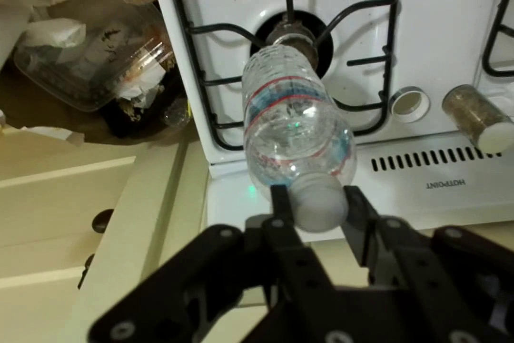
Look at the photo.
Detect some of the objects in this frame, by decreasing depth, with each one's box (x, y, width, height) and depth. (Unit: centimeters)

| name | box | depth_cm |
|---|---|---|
| clear plastic container | [14, 0, 161, 111] | 57.9 |
| white cabinet | [58, 131, 150, 211] | 57.3 |
| crumpled white napkin | [21, 18, 65, 30] | 49.8 |
| white plastic cap | [289, 173, 59, 60] | 15.4 |

